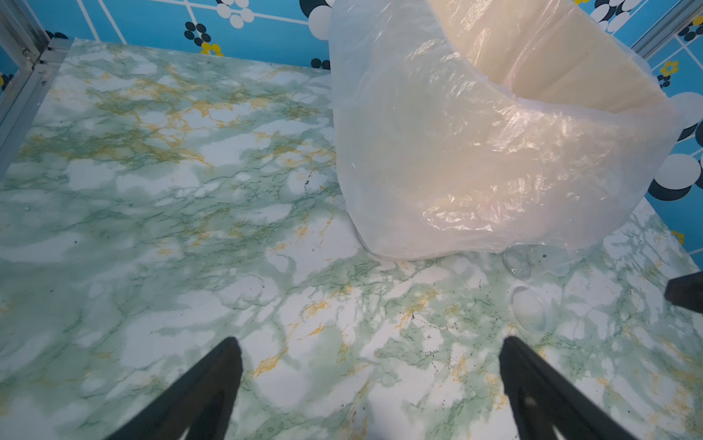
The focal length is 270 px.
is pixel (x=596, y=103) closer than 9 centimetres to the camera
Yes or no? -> No.
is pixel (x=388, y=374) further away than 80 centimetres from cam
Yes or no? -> No.
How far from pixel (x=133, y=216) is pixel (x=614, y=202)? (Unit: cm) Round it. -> About 45 centimetres.
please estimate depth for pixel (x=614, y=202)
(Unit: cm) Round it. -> About 18 centimetres.
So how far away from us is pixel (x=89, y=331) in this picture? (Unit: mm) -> About 268 millimetres.
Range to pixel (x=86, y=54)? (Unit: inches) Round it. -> About 16 inches.
